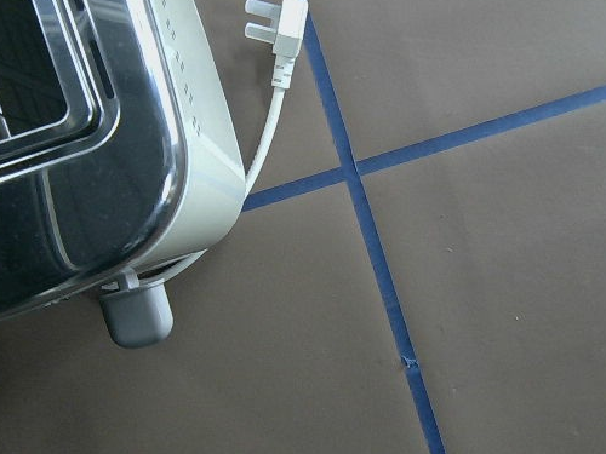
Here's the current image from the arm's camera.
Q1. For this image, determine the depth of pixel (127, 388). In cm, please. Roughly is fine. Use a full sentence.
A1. The range from the camera to pixel (127, 388) is 38 cm.

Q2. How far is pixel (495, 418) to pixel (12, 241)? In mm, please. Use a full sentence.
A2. A string stretched from pixel (495, 418) to pixel (12, 241) would measure 309 mm.

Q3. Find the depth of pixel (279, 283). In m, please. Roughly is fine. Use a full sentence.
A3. The depth of pixel (279, 283) is 0.37 m.

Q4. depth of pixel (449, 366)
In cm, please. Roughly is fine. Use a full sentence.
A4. Along the camera's viewing axis, pixel (449, 366) is 37 cm out.

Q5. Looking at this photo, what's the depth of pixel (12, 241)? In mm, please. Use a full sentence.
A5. The camera is separated from pixel (12, 241) by 191 mm.

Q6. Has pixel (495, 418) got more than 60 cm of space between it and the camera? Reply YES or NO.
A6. NO

